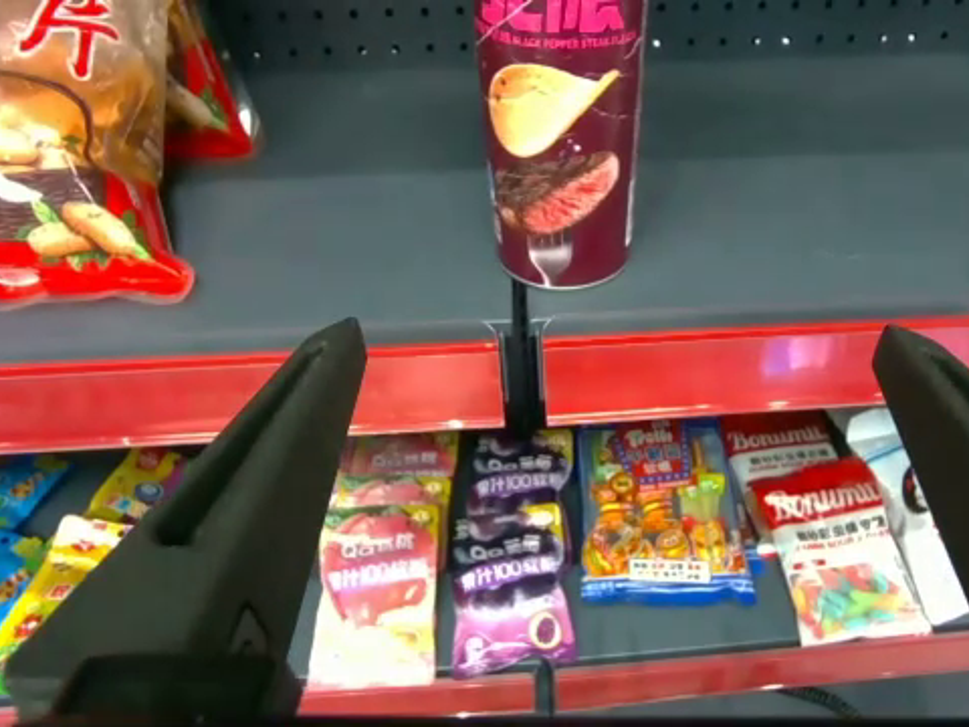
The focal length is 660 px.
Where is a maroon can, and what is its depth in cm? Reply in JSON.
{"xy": [560, 47], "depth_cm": 22.0}
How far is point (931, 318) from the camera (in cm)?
29.9
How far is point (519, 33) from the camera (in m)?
0.22
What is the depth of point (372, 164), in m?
0.38
